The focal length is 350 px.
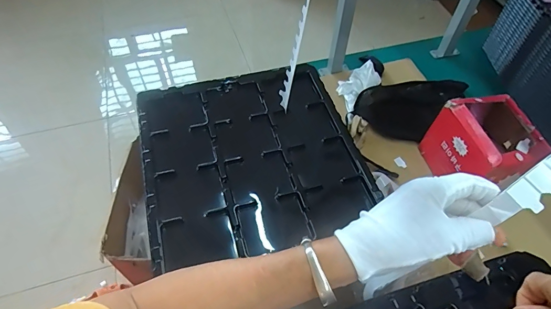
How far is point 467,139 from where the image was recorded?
60.3 cm

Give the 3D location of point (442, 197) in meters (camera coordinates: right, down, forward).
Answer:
(0.133, 0.034, 0.280)

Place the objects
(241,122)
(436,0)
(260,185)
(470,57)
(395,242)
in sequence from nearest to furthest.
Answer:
(395,242), (260,185), (241,122), (470,57), (436,0)

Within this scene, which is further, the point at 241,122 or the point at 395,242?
the point at 241,122

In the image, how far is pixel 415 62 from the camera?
2.921 feet

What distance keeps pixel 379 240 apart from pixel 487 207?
10.2 centimetres

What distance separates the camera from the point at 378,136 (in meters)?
0.757

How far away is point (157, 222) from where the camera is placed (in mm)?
482

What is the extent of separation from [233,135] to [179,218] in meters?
0.166

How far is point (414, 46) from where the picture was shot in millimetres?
911

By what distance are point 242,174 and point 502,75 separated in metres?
0.732

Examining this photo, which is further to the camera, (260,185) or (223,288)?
(260,185)

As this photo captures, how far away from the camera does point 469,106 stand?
0.615m

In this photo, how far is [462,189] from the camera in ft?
0.935

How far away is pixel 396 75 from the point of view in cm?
86.2

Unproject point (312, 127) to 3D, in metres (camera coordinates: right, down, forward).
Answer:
(0.062, -0.045, 0.589)

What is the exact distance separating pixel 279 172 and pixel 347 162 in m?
0.107

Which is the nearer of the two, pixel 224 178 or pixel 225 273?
pixel 225 273

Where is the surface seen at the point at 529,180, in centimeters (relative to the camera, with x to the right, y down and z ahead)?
(20.7, 2.1, 28.7)

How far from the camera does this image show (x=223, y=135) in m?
0.583

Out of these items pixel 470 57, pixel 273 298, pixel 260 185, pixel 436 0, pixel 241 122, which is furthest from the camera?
pixel 436 0

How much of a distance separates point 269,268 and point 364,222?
8.9 centimetres

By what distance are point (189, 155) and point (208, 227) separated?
0.124m
